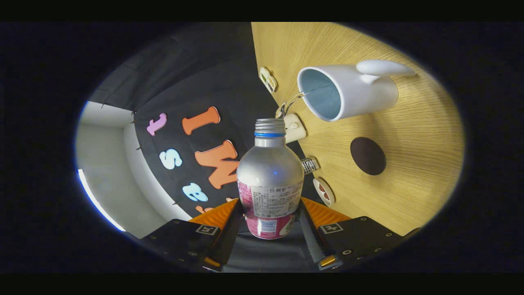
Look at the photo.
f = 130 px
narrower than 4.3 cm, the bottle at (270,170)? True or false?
false
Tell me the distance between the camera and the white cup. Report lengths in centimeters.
roughly 9.2 cm
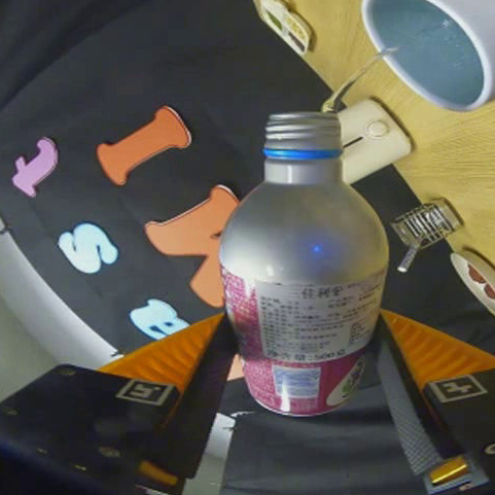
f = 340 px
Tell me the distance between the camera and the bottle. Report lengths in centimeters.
roughly 10.2 cm
